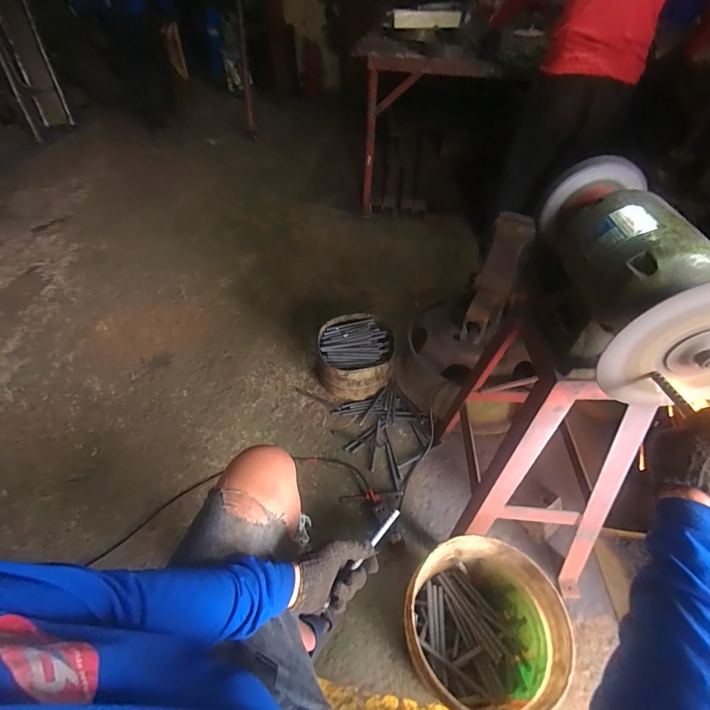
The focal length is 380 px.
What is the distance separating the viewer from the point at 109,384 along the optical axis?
1.47m

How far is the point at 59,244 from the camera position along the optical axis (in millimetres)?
2103

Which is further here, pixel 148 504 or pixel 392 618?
pixel 148 504

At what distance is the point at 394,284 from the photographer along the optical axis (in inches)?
73.71

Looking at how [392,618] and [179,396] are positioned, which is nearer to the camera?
[392,618]

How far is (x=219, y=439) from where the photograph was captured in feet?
4.28

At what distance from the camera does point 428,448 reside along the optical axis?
49.01 inches

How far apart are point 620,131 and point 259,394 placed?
1.86 metres

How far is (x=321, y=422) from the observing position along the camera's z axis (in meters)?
1.35

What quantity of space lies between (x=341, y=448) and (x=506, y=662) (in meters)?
0.68

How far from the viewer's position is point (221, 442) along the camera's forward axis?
130.2 centimetres

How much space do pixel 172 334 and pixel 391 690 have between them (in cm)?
148.2

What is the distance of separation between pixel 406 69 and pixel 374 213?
103.1cm

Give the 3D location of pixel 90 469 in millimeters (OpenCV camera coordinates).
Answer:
(-879, 380, 1259)

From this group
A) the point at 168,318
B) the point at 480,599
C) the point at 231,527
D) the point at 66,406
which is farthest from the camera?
the point at 168,318

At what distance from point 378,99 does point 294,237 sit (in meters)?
0.83

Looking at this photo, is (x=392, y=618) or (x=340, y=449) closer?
(x=392, y=618)

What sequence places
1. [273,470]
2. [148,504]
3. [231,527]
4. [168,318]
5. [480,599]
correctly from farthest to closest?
[168,318] > [148,504] > [480,599] > [273,470] > [231,527]

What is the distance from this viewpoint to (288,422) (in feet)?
4.43

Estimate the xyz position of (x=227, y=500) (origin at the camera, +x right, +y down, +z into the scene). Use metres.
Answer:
(-0.202, 0.231, 0.599)

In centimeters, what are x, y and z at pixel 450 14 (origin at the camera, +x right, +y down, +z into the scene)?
(51.1, -183.1, 203.6)

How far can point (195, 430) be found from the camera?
1.34 metres

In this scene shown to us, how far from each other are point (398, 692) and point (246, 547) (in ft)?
2.06
